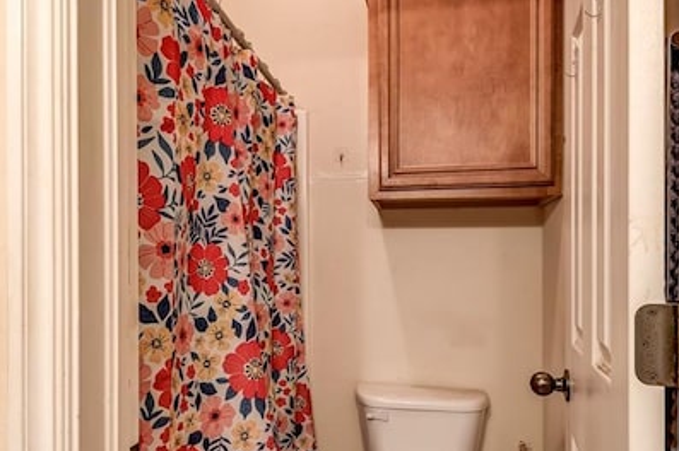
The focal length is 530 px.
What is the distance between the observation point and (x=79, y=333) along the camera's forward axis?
0.51 metres

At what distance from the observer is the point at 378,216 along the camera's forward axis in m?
2.05

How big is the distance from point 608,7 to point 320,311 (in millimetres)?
1530

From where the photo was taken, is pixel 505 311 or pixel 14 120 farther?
pixel 505 311

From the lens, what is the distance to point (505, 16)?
1.70 metres

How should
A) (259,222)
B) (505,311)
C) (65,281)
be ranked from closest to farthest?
(65,281), (259,222), (505,311)

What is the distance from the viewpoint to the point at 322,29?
216 centimetres

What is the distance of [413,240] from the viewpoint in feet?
6.65

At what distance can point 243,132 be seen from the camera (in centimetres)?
151

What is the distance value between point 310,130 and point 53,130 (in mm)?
1650

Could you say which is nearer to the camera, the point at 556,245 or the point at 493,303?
the point at 556,245

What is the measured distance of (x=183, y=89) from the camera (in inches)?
46.2

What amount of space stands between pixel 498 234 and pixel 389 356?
0.62 m

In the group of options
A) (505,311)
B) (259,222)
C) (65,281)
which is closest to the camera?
(65,281)

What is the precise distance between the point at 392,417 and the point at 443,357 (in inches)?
12.5

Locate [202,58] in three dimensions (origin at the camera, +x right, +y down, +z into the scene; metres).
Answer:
(-0.32, -0.39, 1.30)

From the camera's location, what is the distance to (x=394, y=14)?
5.73 feet

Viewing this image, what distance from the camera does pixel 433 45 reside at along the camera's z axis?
68.2 inches

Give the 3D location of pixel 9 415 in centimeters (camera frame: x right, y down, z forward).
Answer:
(-32, 18, 49)

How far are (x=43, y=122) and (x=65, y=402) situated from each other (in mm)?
268

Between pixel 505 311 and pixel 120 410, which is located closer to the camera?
pixel 120 410

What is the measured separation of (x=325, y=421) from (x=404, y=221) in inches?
33.1

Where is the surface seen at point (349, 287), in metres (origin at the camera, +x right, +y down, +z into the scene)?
(0.04, 0.25, 2.05)
